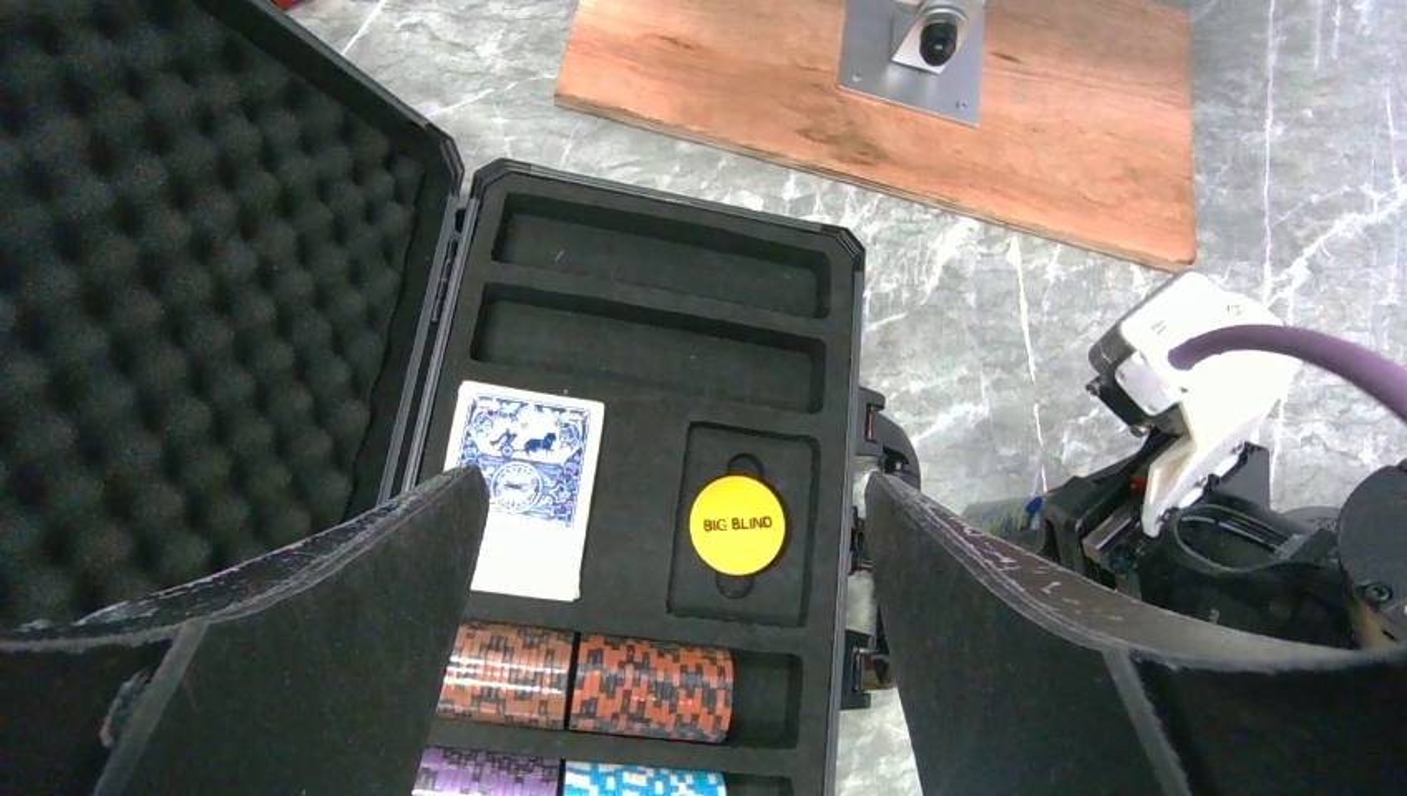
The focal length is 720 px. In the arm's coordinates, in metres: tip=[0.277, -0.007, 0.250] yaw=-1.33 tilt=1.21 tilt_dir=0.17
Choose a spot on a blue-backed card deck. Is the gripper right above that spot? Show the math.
Blue-backed card deck: at (525, 435)
Going straight down, the gripper lands at: (608, 564)
Offset right in the picture ≈ -0.041 m
Offset up in the picture ≈ 0.055 m
Picture right, in the arm's axes = (cos(yaw), sin(yaw)) = (cos(-1.33), sin(-1.33)) = (0.238, -0.971)
Picture up, in the arm's axes = (-sin(yaw), cos(yaw)) = (0.971, 0.238)
Move = offset right * picture right + offset up * picture up = -0.041 * (0.238, -0.971) + 0.055 * (0.971, 0.238) = (0.044, 0.053) m
Goal = tip + move = (0.277, -0.007) + (0.044, 0.053) = (0.321, 0.046) m
Length of the move = sqrt(0.044^2 + 0.053^2) = 0.069 m
Lined up (within 0.02 m)? 0.069 >= 0.02, so no
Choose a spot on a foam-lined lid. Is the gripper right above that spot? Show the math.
Foam-lined lid: at (231, 186)
Going straight down, the gripper lands at: (608, 564)
Offset right in the picture ≈ -0.163 m
Offset up in the picture ≈ 0.139 m
Picture right, in the arm's axes = (cos(yaw), sin(yaw)) = (cos(-1.33), sin(-1.33)) = (0.238, -0.971)
Picture up, in the arm's axes = (-sin(yaw), cos(yaw)) = (0.971, 0.238)
Move = offset right * picture right + offset up * picture up = -0.163 * (0.238, -0.971) + 0.139 * (0.971, 0.238) = (0.096, 0.191) m
Goal = tip + move = (0.277, -0.007) + (0.096, 0.191) = (0.373, 0.184) m
Length of the move = sqrt(0.096^2 + 0.191^2) = 0.214 m
Lined up (within 0.02 m)? 0.214 >= 0.02, so no
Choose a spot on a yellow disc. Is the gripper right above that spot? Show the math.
Yellow disc: at (735, 514)
Going straight down, the gripper lands at: (608, 564)
Offset right in the picture ≈ 0.062 m
Offset up in the picture ≈ 0.027 m
Picture right, in the arm's axes = (cos(yaw), sin(yaw)) = (cos(-1.33), sin(-1.33)) = (0.238, -0.971)
Picture up, in the arm's axes = (-sin(yaw), cos(yaw)) = (0.971, 0.238)
Move = offset right * picture right + offset up * picture up = 0.062 * (0.238, -0.971) + 0.027 * (0.971, 0.238) = (0.041, -0.054) m
Goal = tip + move = (0.277, -0.007) + (0.041, -0.054) = (0.318, -0.061) m
Length of the move = sqrt(0.041^2 + (-0.054)^2) = 0.068 m
Lined up (within 0.02 m)? 0.068 >= 0.02, so no
